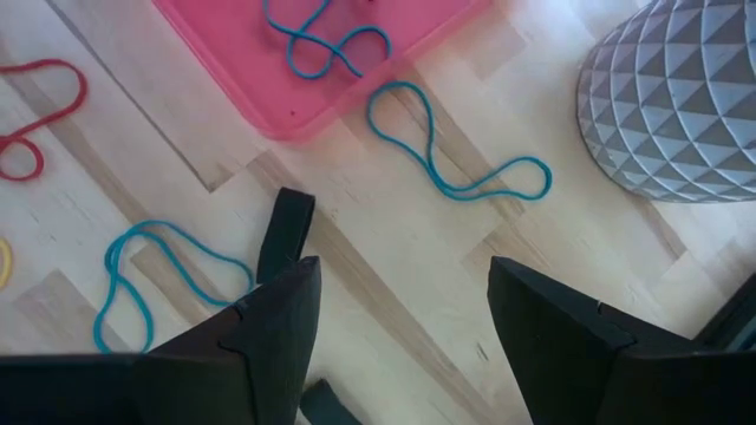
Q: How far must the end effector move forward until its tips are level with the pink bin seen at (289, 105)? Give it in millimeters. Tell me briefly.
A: Approximately 146 millimeters.
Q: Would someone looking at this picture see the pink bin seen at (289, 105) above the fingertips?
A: Yes.
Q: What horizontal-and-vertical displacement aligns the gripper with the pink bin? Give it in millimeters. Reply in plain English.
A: 63 millimeters left and 34 millimeters up in the end effector's frame.
